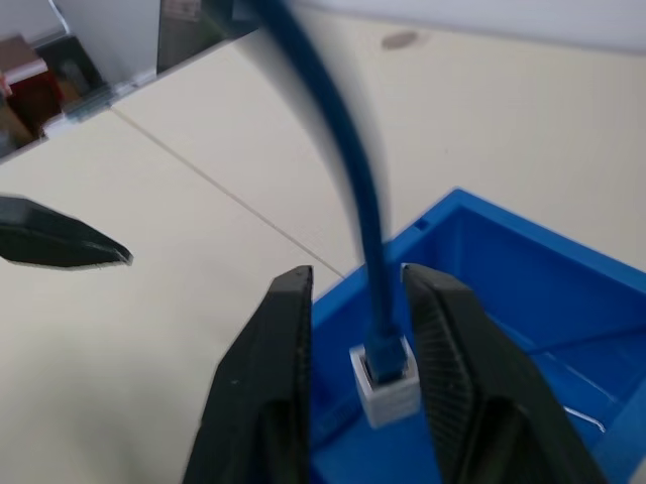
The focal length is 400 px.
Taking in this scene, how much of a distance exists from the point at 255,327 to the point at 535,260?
15.6 cm

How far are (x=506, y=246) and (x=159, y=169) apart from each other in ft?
1.328

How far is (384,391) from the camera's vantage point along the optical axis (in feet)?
0.344

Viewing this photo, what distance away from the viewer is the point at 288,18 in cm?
5.9

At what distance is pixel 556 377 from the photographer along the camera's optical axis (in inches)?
7.72

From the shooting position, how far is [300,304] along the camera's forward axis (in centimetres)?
7.7

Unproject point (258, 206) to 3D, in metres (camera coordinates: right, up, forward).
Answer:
(-0.056, 0.035, 0.380)

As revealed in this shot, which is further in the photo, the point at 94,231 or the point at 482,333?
the point at 94,231

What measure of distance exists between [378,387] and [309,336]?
41 mm

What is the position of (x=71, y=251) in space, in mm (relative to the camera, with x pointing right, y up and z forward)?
(-90, -3, 144)

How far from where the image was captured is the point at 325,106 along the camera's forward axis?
6.8cm

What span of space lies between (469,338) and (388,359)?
37mm

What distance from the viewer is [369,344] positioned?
9.9 cm

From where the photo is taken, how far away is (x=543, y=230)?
0.177 meters

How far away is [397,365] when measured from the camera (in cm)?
10.2

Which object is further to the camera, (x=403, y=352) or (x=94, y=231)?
(x=94, y=231)

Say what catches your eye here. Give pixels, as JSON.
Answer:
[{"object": "blue cable", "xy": [343, 132]}]

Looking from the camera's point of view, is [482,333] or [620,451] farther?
[620,451]
